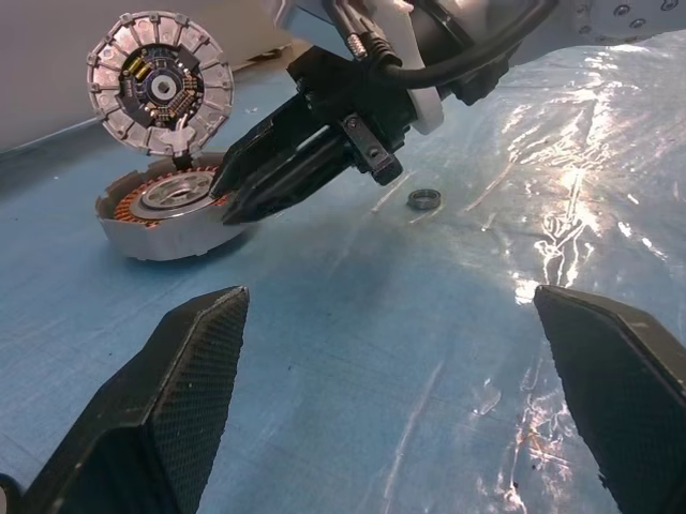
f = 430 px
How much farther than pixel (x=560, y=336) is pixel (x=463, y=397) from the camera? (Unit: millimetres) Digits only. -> 61
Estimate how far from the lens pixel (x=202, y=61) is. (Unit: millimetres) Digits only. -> 247
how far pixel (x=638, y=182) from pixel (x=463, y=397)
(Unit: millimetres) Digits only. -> 199
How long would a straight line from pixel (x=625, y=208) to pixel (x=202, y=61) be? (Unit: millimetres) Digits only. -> 258
